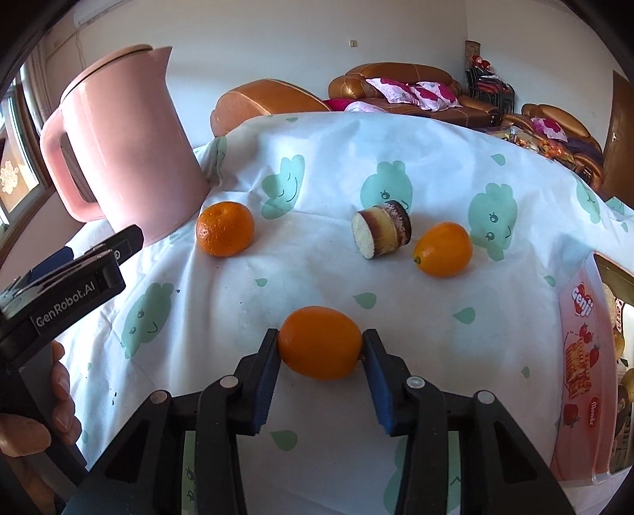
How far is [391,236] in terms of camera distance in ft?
0.48

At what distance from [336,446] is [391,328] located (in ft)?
0.23

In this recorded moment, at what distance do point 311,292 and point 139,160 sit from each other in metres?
0.21

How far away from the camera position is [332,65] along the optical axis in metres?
1.78

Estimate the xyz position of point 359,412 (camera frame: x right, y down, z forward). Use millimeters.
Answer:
(19, 67, 102)

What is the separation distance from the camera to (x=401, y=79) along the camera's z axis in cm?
186.1

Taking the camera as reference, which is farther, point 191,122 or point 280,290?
point 191,122

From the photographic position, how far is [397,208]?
14.9 cm

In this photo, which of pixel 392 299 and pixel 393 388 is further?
pixel 392 299

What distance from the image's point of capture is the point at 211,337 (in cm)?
13.6

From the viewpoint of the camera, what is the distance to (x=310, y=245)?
180mm

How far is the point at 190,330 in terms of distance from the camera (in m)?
0.14

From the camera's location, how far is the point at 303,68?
5.555 feet

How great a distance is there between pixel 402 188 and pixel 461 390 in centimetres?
15.6

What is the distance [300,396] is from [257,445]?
0.115 ft

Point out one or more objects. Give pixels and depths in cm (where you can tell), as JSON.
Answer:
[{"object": "pink box", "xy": [586, 356]}, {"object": "bench", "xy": [436, 166], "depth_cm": 17.1}, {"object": "small smooth orange fruit", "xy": [319, 342], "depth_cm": 10.1}, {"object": "pink jug", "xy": [123, 146]}, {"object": "small round cake", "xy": [380, 234], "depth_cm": 14.5}, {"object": "larger dimpled orange", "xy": [225, 234], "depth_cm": 16.6}]

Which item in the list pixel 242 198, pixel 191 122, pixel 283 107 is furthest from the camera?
pixel 191 122

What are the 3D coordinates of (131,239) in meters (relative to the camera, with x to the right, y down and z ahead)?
(-0.117, -0.021, 0.118)
